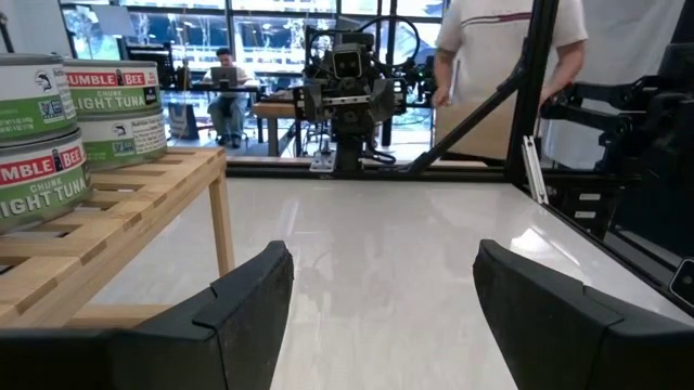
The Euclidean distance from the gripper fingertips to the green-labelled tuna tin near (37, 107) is 6.7 inches.
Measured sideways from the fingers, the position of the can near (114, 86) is 6.6 inches to the left.
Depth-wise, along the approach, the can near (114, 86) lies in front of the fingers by 5.8 inches.
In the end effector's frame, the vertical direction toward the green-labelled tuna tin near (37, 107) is up.
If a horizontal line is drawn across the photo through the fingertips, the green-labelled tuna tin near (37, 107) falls above it.
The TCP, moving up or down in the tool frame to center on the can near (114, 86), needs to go 1.8 inches up.
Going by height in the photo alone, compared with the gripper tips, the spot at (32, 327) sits lower.
